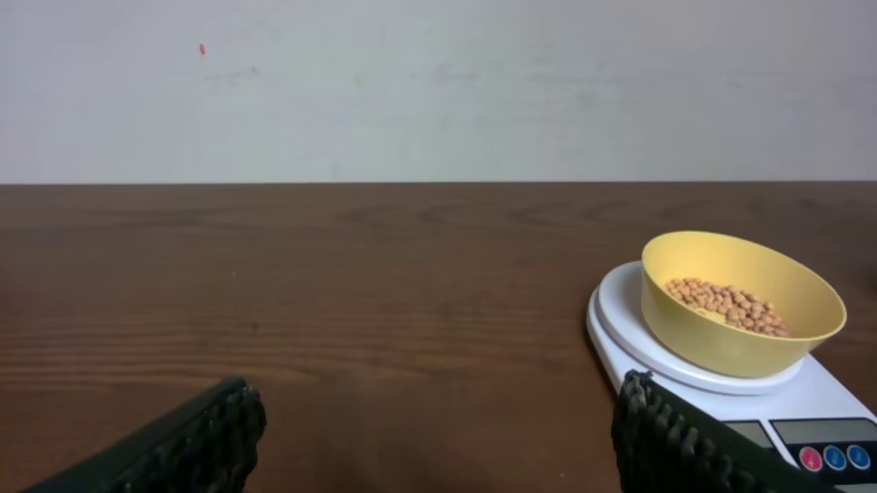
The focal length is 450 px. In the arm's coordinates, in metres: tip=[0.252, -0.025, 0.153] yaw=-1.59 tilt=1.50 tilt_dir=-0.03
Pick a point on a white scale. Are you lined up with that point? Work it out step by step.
White scale: at (631, 336)
Going straight down, the gripper lands: below the image
Error right in the image ≈ 0.138 m
Error up in the image ≈ 0.170 m
Image right, in the arm's axes = (cos(yaw), sin(yaw)) = (cos(-1.59), sin(-1.59)) = (-0.019, -1.000)
Image up, in the arm's axes = (-sin(yaw), cos(yaw)) = (1.000, -0.019)
Move = error right · image right + error up · image up = 0.138 · (-0.019, -1.000) + 0.170 · (1.000, -0.019) = (0.167, -0.141) m
Target = tip + move = (0.252, -0.025) + (0.167, -0.141) = (0.419, -0.166) m
Distance to move = √(0.167² + (-0.141)²) = 0.219 m
Lined up (within 0.02 m)? 0.219 ≥ 0.02, so no
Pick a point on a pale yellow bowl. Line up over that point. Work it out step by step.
Pale yellow bowl: at (747, 308)
Going straight down, the gripper lands: below the image
Error right in the image ≈ 0.226 m
Error up in the image ≈ 0.186 m
Image right, in the arm's axes = (cos(yaw), sin(yaw)) = (cos(-1.59), sin(-1.59)) = (-0.019, -1.000)
Image up, in the arm's axes = (-sin(yaw), cos(yaw)) = (1.000, -0.019)
Move = error right · image right + error up · image up = 0.226 · (-0.019, -1.000) + 0.186 · (1.000, -0.019) = (0.182, -0.230) m
Target = tip + move = (0.252, -0.025) + (0.182, -0.230) = (0.434, -0.255) m
Distance to move = √(0.182² + (-0.230)²) = 0.293 m
Lined up to begin with (within 0.02 m)? 0.293 ≥ 0.02, so no
